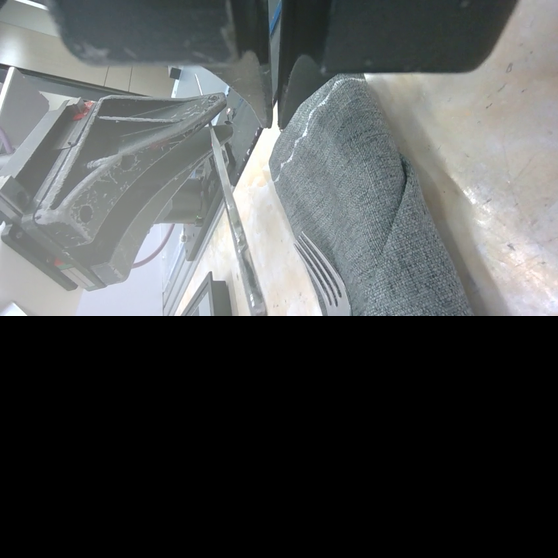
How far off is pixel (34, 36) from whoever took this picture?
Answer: 334.2cm
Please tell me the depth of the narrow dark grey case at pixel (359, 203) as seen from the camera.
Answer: 12.1cm
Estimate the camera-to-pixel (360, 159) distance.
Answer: 12.5cm
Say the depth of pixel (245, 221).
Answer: 28.9cm
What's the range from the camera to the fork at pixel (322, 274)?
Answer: 15.5cm
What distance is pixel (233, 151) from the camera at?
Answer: 33.6cm
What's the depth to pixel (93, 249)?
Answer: 14.1cm
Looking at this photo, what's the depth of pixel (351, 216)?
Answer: 12.5cm
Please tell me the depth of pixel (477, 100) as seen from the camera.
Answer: 11.3cm
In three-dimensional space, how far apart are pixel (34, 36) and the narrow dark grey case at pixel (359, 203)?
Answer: 456.5cm
